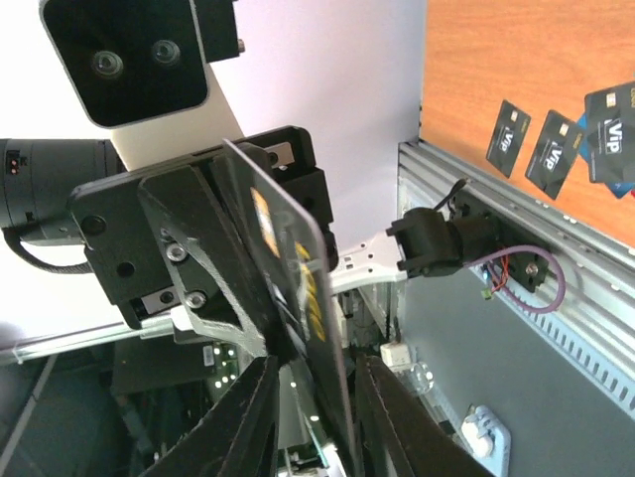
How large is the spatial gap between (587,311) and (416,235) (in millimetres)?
201

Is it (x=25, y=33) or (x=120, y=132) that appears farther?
(x=25, y=33)

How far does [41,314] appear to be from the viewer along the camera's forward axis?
2.430 feet

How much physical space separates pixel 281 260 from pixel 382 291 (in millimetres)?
1008

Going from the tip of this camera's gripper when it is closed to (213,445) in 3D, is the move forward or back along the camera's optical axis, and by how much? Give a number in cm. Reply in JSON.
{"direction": "back", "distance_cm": 4.0}

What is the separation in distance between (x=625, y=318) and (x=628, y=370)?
0.174 ft

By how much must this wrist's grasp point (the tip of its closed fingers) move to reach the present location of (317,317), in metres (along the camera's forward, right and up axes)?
(-0.025, 0.000, 0.019)

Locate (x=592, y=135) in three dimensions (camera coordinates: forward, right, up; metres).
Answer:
(0.372, 0.268, 0.096)

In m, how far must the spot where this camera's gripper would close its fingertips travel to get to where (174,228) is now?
0.062

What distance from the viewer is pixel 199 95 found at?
142 millimetres

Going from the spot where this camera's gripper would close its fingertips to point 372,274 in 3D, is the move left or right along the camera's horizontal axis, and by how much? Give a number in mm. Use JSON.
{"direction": "right", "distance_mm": 73}

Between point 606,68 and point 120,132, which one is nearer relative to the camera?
point 120,132

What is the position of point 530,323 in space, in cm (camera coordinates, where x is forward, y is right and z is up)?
(50.7, 28.2, -11.5)

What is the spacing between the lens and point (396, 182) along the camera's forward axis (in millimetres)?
836

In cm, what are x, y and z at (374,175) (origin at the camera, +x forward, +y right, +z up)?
(81.3, 12.5, 12.5)

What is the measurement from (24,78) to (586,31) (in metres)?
0.708

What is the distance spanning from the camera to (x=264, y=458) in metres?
0.081

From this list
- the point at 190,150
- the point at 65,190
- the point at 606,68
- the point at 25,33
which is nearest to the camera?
the point at 190,150

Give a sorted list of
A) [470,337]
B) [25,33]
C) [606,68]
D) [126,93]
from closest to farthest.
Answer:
[126,93] < [606,68] < [25,33] < [470,337]

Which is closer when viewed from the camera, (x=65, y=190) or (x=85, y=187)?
(x=85, y=187)

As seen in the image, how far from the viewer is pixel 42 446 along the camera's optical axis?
257.4cm

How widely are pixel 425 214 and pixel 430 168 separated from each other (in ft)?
0.719

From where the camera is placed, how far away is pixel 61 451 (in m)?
2.757

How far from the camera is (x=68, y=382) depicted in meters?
2.985

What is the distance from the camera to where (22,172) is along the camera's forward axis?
195mm

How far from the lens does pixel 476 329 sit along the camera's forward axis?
64.2 centimetres

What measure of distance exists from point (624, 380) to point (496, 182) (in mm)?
266
